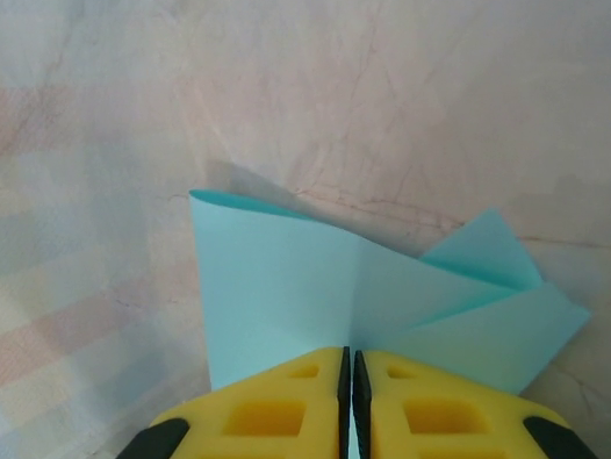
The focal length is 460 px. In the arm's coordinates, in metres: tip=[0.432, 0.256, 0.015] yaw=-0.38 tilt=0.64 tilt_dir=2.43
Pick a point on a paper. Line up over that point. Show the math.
Paper: pixel (294, 278)
Spot straight below the gripper: (361, 364)
Error right in the picture ~ -0.015 m
Error up in the picture ~ 0.018 m
Picture right, in the arm's axes = (cos(yaw), sin(yaw)) = (cos(-0.38), sin(-0.38)) = (0.929, -0.371)
Picture up, in the arm's axes = (-sin(yaw), cos(yaw)) = (0.371, 0.929)
Move = error right * picture right + error up * picture up = -0.015 * (0.929, -0.371) + 0.018 * (0.371, 0.929) = (-0.007, 0.022) m
Target = tip + move = (0.432, 0.256) + (-0.007, 0.022) = (0.425, 0.278) m
Length of the move = sqrt((-0.007)**2 + 0.022**2) = 0.023 m
Lined up already (within 0.02 m)? 0.023 >= 0.02, so no
